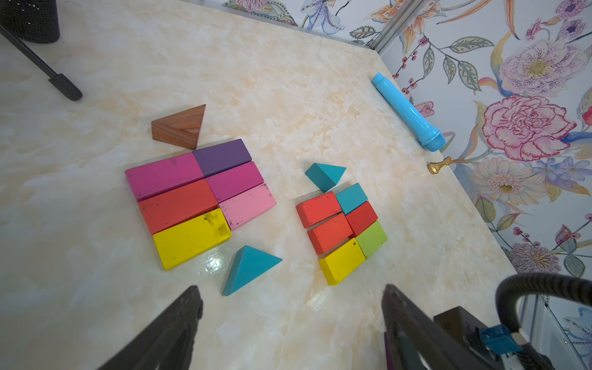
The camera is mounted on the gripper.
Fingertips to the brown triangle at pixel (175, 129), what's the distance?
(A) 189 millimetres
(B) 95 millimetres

A

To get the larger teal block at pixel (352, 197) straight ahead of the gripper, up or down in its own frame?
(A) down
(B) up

A

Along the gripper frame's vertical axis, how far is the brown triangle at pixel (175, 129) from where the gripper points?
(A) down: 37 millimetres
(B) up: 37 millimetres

B

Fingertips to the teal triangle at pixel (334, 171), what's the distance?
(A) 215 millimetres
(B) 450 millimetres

A

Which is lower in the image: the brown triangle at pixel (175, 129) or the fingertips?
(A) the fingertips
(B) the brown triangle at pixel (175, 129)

A

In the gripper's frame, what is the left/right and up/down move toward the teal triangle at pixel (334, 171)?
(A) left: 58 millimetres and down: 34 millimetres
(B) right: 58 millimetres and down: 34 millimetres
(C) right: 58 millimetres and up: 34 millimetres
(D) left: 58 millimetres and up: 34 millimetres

B

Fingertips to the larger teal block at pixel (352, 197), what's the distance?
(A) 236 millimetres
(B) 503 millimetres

A

